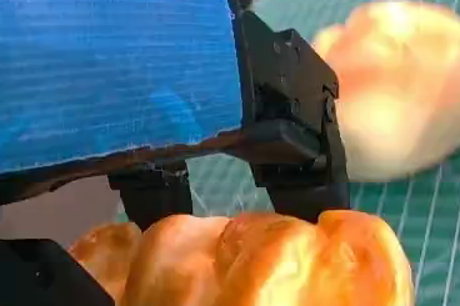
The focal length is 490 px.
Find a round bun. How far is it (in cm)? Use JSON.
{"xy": [405, 59], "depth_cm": 16.9}
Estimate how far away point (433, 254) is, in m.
0.165
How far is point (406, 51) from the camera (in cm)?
17.0
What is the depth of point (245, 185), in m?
0.228
